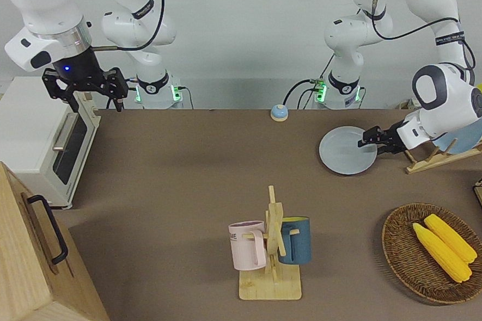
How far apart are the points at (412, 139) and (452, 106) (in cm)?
12.1
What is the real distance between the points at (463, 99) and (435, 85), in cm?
7.1
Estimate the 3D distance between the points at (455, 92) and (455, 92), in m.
0.002
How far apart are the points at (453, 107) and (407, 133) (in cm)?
12.0
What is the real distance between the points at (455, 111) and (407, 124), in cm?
11.5
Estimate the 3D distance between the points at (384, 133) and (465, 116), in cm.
22.6
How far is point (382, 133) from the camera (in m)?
0.981
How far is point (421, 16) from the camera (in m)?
0.855
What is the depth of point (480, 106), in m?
0.788
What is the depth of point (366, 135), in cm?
101.9
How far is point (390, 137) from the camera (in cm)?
97.8
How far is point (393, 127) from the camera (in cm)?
96.5
